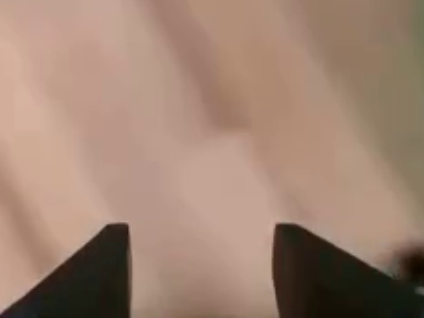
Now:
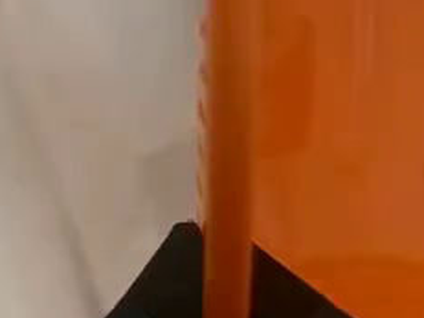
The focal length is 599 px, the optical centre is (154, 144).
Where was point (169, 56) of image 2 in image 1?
out of view
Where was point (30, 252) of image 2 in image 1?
out of view
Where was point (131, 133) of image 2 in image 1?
out of view
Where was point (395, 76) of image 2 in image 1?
out of view
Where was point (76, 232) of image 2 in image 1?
out of view
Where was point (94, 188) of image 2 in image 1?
out of view
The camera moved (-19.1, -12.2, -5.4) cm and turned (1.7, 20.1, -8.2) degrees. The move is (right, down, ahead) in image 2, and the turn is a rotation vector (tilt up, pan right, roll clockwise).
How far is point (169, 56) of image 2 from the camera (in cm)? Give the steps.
Match in image 1: out of view, so can't triangulate
Depth by eye ~ 34.7 cm
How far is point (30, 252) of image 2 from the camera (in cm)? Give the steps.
Match in image 1: out of view, so can't triangulate
Depth by eye ~ 33.9 cm
